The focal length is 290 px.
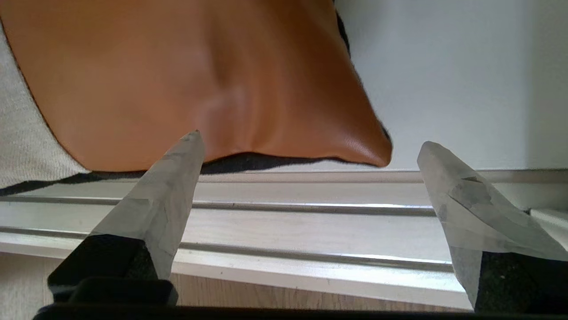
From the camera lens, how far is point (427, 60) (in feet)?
0.683

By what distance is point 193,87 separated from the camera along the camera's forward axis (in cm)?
16.3

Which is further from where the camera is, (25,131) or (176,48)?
(25,131)

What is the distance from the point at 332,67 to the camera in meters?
0.139

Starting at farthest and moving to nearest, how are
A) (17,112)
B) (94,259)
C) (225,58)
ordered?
(17,112) → (225,58) → (94,259)

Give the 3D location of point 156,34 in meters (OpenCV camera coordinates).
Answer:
(-0.070, -0.068, 0.154)

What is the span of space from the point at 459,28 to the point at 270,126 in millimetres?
154

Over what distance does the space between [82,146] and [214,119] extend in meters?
0.102

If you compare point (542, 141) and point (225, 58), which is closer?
point (225, 58)

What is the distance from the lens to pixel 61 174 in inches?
8.63

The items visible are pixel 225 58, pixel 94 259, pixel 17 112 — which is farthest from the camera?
pixel 17 112

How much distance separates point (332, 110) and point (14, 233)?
463 millimetres

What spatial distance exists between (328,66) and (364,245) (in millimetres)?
156

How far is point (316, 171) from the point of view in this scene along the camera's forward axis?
9.65 inches

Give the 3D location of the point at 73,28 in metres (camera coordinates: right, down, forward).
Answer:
(-0.124, -0.077, 0.164)

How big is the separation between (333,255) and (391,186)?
75 millimetres

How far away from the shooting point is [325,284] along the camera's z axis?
24.9 centimetres

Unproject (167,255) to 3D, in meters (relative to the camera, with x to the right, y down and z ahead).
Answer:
(-0.037, 0.029, 0.088)

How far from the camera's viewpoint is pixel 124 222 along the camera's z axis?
78 millimetres

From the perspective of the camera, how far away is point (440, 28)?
0.664 feet

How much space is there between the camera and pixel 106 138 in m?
0.191

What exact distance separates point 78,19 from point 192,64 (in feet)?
0.243

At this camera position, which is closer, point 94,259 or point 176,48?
point 94,259
